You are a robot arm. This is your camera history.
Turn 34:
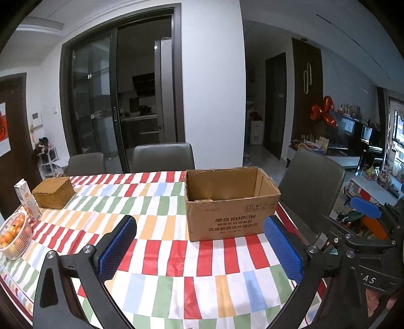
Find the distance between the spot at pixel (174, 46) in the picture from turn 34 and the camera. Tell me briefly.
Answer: It's roughly 1081 mm from the lens.
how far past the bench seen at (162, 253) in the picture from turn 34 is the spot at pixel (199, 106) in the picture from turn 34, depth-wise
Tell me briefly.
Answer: It's 987 mm deeper.
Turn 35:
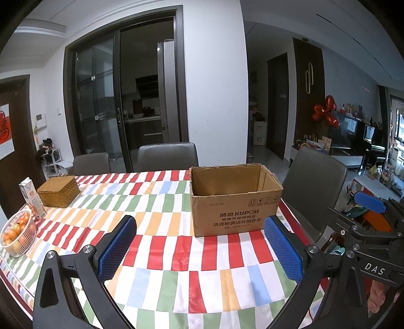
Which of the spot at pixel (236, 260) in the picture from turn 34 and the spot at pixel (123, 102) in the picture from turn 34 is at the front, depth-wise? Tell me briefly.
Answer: That's the spot at pixel (236, 260) in the picture from turn 34.
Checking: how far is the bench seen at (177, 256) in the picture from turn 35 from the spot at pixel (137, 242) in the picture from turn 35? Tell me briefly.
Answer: Roughly 126 mm.
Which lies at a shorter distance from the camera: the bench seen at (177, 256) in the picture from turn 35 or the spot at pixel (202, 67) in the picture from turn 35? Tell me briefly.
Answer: The bench seen at (177, 256) in the picture from turn 35, by the look of it.
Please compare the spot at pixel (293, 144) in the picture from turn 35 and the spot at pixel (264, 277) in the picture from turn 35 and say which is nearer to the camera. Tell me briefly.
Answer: It looks like the spot at pixel (264, 277) in the picture from turn 35 is nearer.
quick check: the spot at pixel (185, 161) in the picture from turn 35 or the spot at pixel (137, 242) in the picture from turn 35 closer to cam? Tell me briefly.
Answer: Looks like the spot at pixel (137, 242) in the picture from turn 35.
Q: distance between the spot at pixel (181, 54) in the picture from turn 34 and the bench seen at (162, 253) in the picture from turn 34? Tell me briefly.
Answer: 1504 mm or so.
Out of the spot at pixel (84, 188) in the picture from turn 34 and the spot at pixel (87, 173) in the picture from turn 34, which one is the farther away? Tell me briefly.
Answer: It would be the spot at pixel (87, 173) in the picture from turn 34.
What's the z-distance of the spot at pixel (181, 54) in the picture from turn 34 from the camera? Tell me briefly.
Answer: 1123 mm, roughly.
